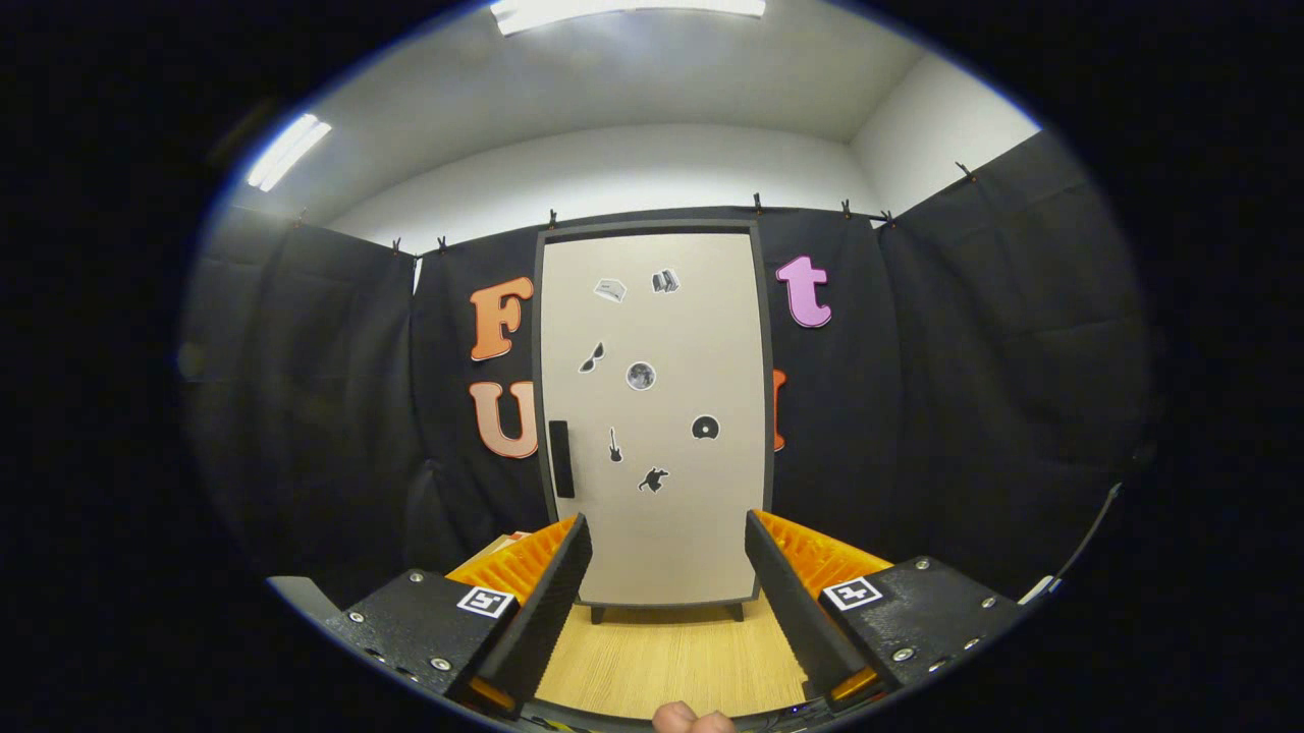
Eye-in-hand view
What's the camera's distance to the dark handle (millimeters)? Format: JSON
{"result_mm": 469}

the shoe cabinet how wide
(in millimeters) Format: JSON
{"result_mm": 362}

